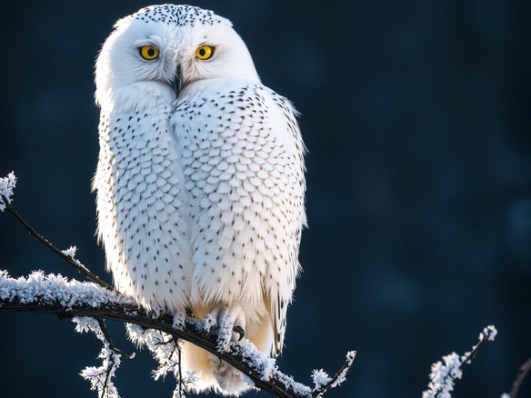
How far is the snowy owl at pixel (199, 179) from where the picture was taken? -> 1795 mm
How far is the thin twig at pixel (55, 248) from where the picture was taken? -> 1682 mm
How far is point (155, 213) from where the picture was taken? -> 1800 mm
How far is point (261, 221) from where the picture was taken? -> 1829 mm
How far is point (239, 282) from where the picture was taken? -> 1841 mm
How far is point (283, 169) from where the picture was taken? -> 1879 mm
